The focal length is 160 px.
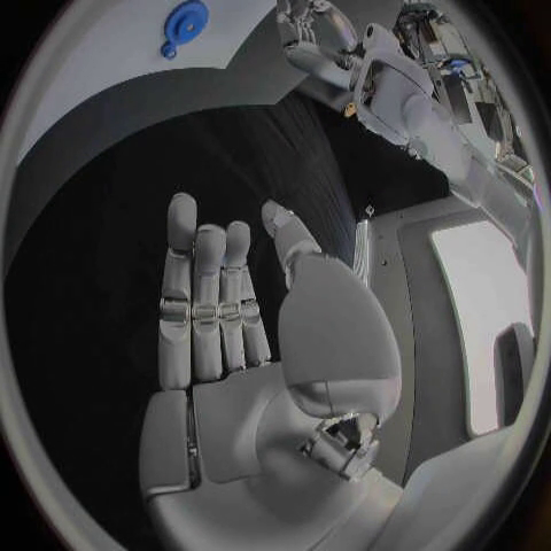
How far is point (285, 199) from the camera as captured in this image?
105.2cm

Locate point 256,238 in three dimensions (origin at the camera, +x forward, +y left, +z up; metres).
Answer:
(0.819, 0.083, 0.159)

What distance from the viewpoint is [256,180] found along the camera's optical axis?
856mm

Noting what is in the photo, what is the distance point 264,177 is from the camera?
0.911m

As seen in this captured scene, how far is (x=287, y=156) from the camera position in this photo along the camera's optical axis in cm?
114.2

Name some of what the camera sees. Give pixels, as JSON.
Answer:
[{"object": "blue disc", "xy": [184, 21]}]

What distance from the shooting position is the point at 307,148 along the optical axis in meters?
1.445

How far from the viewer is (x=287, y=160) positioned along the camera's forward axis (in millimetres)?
1131

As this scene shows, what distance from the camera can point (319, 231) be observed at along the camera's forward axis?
1.411m

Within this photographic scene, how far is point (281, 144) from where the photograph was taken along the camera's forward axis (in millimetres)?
1099
